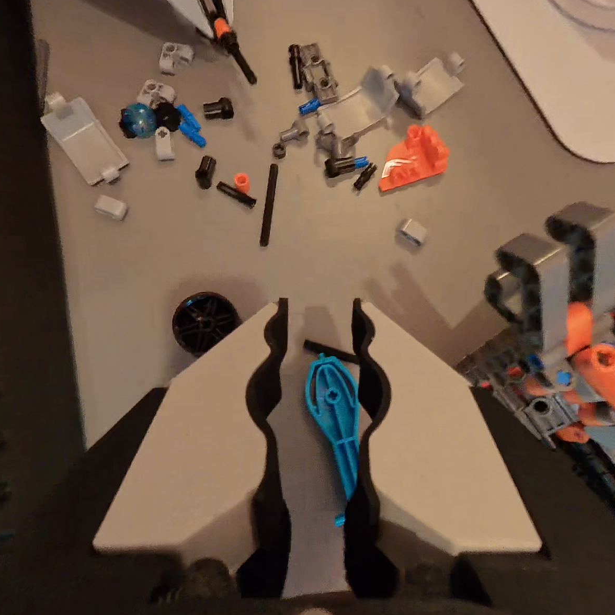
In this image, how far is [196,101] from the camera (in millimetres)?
252

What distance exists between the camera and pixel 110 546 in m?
0.060

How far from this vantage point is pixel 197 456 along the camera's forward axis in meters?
0.075

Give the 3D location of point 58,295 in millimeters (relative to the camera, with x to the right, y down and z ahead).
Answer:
(-121, -4, 211)

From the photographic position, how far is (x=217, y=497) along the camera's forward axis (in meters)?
0.067

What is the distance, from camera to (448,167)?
24.4cm

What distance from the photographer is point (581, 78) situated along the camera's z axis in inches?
10.16

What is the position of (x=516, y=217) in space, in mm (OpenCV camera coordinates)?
(117, -48, 236)

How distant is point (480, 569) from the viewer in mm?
56

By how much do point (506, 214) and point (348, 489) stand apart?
0.171 metres

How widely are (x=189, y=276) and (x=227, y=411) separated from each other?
0.488ft

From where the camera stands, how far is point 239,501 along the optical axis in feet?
0.218

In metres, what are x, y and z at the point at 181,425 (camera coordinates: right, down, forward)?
(-0.025, 0.024, 0.082)

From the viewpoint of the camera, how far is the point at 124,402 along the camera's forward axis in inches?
8.03
